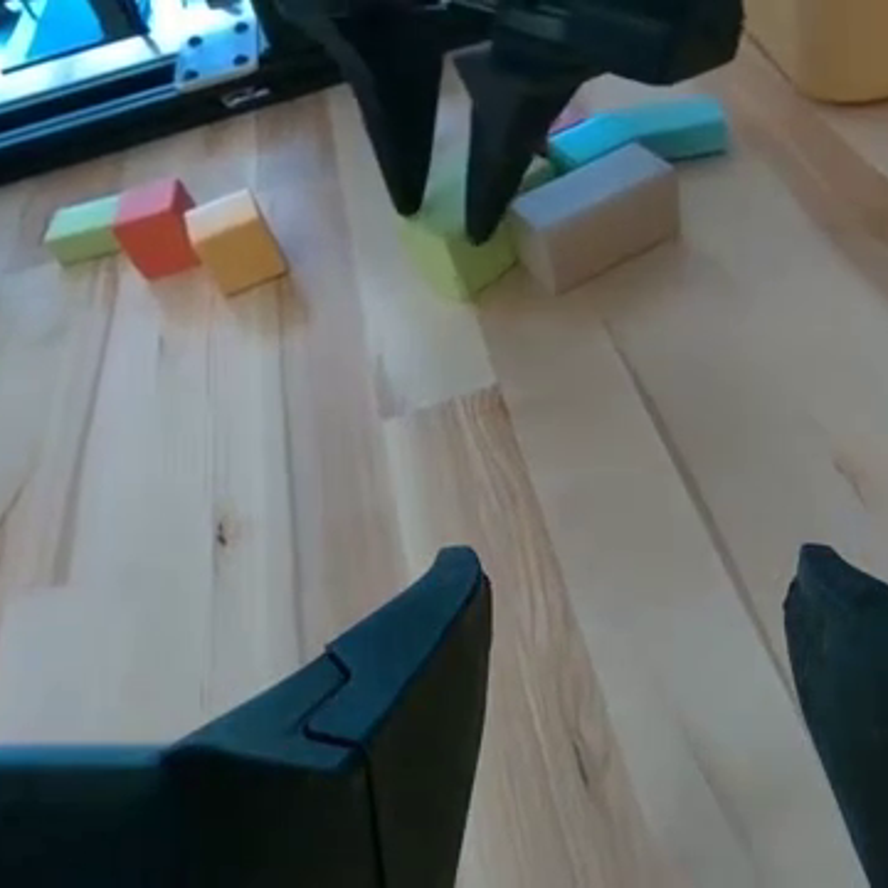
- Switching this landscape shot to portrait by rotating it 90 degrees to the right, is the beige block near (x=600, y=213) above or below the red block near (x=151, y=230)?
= below
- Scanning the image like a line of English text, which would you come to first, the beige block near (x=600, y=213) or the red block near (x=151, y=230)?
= the red block
